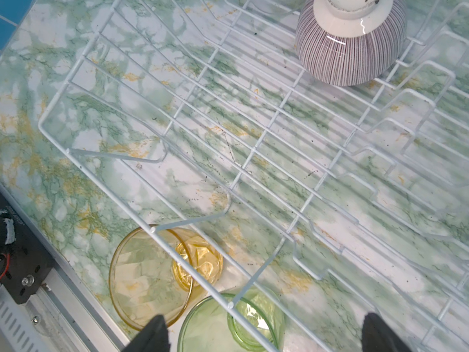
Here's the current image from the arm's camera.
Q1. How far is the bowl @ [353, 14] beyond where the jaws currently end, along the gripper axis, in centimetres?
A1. 20.0 centimetres

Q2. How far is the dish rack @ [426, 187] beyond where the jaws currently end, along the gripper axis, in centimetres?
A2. 17.1 centimetres

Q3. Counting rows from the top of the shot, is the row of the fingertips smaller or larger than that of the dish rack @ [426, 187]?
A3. Larger

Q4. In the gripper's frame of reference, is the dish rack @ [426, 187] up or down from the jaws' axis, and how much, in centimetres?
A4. 4.1 centimetres down

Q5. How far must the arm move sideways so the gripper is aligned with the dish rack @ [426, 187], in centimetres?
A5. 16.7 centimetres to the right

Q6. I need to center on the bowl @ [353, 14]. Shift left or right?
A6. Right

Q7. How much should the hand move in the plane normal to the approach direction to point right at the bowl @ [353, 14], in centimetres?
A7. 8.0 centimetres to the right, 10.4 centimetres up

